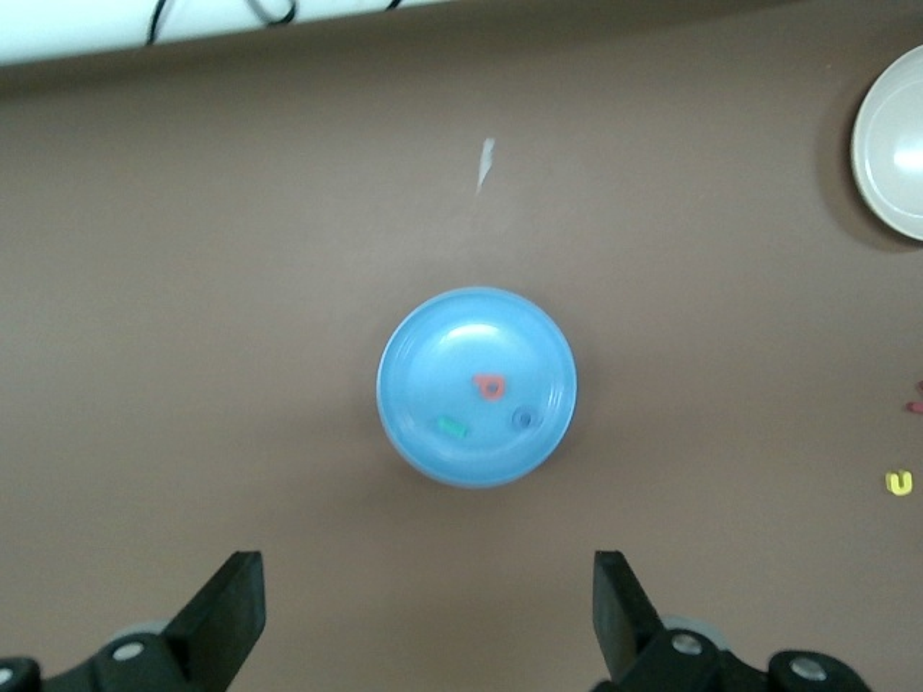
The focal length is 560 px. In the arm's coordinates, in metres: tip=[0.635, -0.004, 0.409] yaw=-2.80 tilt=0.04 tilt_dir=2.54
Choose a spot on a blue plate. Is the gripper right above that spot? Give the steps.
Blue plate: pixel (433, 362)
Going straight down, the gripper lands at: (447, 366)
Error right in the image ≈ -0.014 m
Error up in the image ≈ 0.004 m
Image right, in the arm's axes = (cos(yaw), sin(yaw)) = (cos(-2.80), sin(-2.80)) = (-0.942, -0.335)
Image up, in the arm's axes = (-sin(yaw), cos(yaw)) = (0.335, -0.942)
Move = error right × image right + error up × image up = -0.014 × (-0.942, -0.335) + 0.004 × (0.335, -0.942) = (0.015, 0.001) m
Target = tip + move = (0.635, -0.004) + (0.015, 0.001) = (0.650, -0.003) m
Length of the move = √(0.015² + 0.001²) = 0.015 m
Lined up (within 0.02 m)? 0.015 < 0.02, so yes
